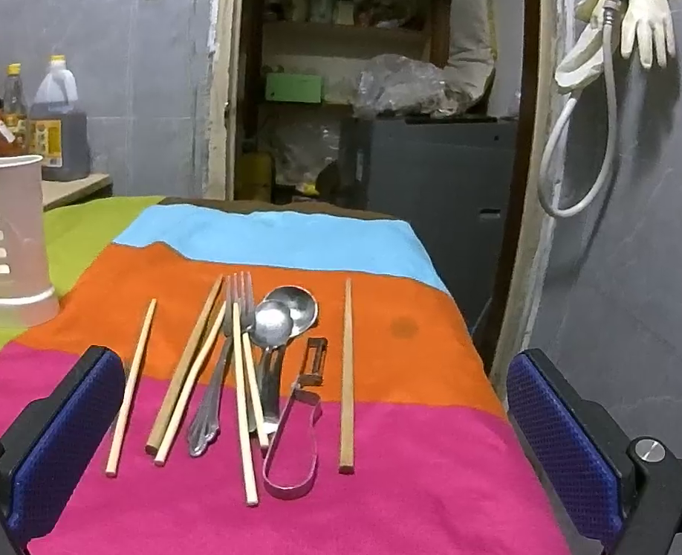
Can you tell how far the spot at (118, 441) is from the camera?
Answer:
About 21.0 cm
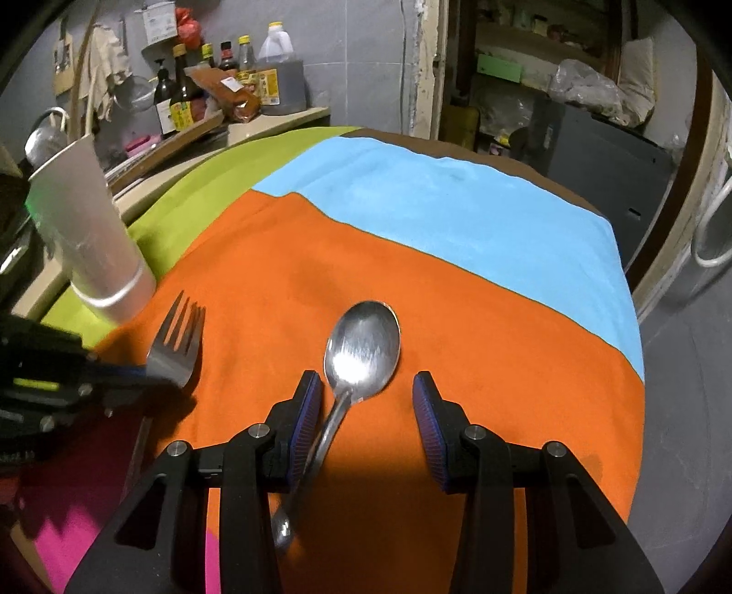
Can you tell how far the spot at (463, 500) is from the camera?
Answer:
About 8.8 cm
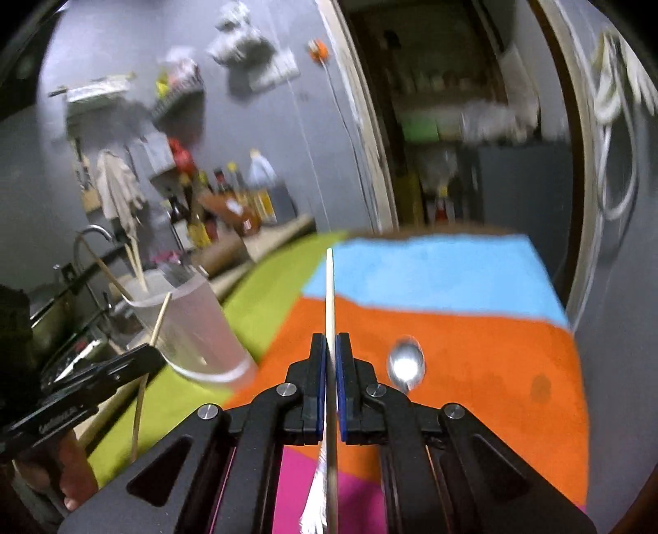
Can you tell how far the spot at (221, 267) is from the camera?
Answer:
About 55.5 cm
